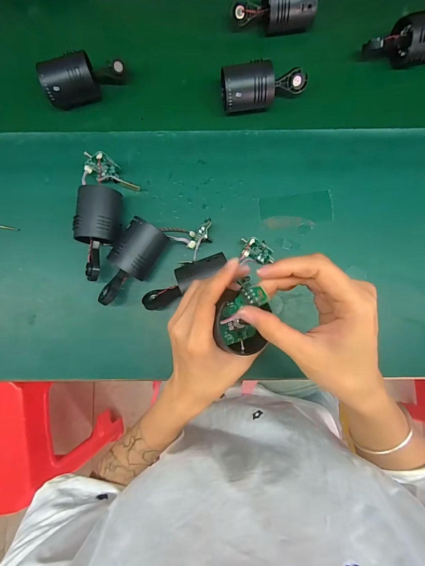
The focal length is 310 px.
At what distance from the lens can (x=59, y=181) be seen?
44.6 cm

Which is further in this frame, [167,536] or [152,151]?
[152,151]

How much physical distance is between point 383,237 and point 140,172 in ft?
1.154

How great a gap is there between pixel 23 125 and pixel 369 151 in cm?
81.1

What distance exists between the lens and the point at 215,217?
0.435 metres

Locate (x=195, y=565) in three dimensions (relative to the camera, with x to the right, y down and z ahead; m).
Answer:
(-0.011, 0.182, 0.200)

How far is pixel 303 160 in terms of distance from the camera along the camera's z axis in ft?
1.448

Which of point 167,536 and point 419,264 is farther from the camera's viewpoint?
point 419,264

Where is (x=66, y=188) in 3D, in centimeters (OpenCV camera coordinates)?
(-20.9, -13.5, 44.6)

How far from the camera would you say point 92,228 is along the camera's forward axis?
38.0cm

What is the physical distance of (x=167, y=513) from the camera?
233 millimetres

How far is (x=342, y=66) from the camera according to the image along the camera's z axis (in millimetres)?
869

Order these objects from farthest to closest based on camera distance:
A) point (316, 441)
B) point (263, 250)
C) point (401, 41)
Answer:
point (401, 41), point (263, 250), point (316, 441)

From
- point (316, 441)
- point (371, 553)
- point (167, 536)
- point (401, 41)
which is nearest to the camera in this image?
point (371, 553)

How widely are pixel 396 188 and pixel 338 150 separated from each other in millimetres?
96

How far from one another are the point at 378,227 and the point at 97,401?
1.096 m

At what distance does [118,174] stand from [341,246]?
32.6 centimetres

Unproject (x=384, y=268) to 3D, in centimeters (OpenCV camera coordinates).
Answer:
(23.5, -2.0, 42.3)

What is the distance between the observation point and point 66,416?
3.569 feet

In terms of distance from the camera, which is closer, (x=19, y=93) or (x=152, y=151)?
(x=152, y=151)

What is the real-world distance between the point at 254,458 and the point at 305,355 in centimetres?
13.6

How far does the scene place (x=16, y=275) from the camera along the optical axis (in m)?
0.433

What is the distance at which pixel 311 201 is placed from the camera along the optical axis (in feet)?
1.427
